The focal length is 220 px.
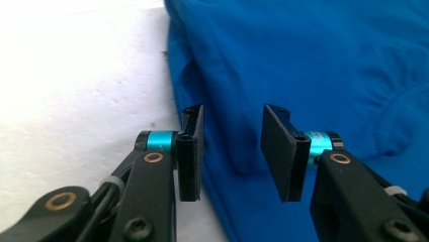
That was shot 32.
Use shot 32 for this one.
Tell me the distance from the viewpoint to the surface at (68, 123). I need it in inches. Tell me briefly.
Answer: 4.0 inches or so.
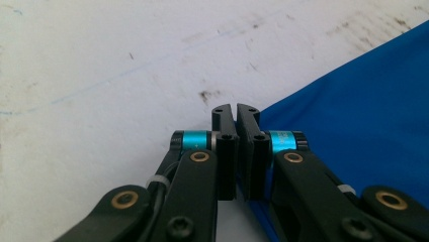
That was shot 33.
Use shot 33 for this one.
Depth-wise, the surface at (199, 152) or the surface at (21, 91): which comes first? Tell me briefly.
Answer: The surface at (199, 152) is closest.
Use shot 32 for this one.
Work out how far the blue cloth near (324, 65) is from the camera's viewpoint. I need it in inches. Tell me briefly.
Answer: The blue cloth near (324, 65) sits about 5.8 inches away.
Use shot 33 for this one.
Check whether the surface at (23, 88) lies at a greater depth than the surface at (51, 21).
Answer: No.
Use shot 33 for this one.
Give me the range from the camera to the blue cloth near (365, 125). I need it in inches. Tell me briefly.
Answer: It's about 4.8 inches away.
